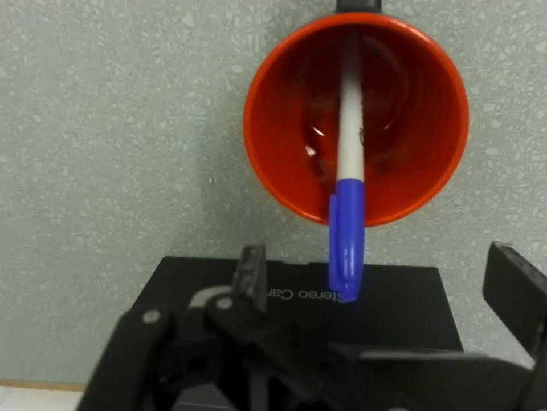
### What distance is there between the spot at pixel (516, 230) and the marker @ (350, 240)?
Around 6.2 inches.

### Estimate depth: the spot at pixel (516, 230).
Depth: 10.4 inches.

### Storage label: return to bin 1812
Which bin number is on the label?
1812

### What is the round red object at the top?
A cup

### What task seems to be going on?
Moving a marker into or out of a cup

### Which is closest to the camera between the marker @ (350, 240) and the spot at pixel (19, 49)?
The marker @ (350, 240), by the look of it.

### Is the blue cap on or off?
On

